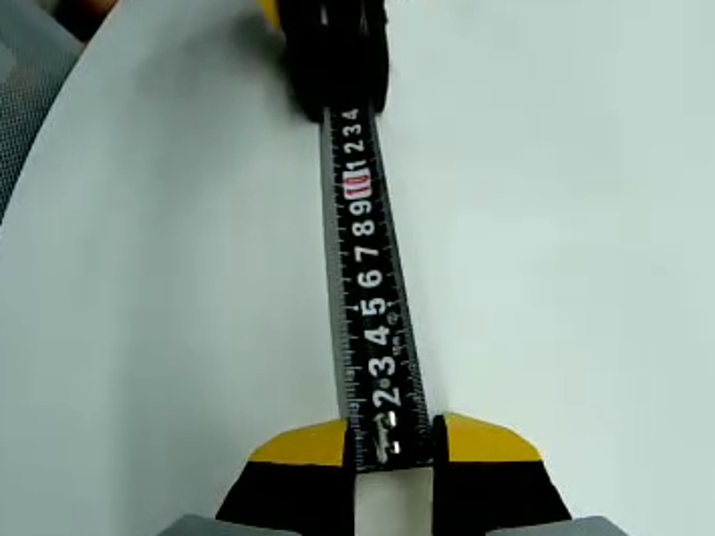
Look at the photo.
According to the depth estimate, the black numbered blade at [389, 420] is 0.11 m from the camera.
